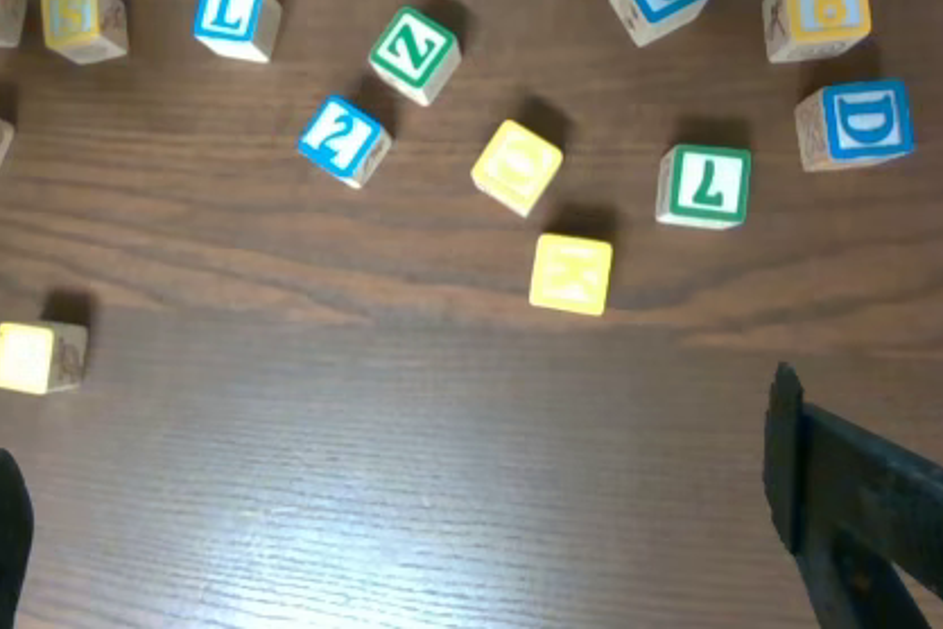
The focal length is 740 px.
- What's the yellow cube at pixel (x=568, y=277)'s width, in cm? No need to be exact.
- 3 cm
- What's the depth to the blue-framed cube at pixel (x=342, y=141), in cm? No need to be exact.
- Roughly 33 cm from the viewpoint.
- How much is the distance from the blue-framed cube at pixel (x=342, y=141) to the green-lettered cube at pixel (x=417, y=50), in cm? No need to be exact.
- approx 5 cm
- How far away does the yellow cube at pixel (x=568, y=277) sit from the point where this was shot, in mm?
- Estimated at 307 mm.
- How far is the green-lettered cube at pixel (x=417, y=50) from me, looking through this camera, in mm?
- It's 328 mm away.
